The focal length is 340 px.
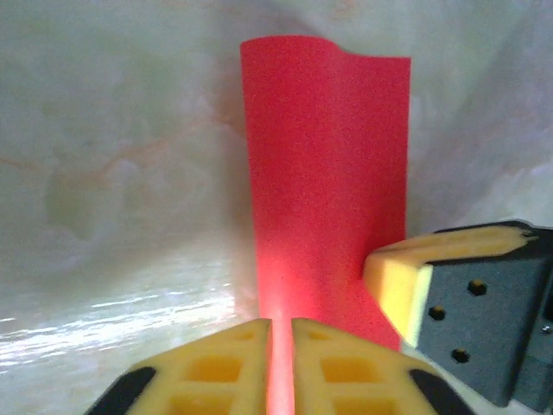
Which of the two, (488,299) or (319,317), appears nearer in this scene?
(488,299)

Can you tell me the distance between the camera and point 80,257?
10.5 cm

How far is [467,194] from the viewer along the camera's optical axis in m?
0.190

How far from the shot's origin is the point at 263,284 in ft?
0.450

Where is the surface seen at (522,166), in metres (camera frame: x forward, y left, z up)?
(0.211, -0.155, 0.026)

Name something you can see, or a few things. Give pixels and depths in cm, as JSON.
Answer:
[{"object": "sheet", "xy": [324, 173], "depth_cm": 13.3}]

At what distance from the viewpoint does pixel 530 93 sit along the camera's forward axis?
200mm

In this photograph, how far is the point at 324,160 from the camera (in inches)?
5.21

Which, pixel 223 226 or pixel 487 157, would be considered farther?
pixel 487 157

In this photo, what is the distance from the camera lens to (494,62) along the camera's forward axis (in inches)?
7.02

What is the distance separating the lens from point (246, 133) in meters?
0.122

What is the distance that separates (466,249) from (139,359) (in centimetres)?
12.9

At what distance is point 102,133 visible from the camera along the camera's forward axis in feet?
0.331

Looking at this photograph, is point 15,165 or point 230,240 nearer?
point 15,165

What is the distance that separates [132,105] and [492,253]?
0.131m

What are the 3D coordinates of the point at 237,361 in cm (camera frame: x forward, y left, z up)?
(7.1, 0.8, -3.2)

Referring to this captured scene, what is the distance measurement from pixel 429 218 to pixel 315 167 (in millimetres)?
85

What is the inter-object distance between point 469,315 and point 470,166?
0.324 ft
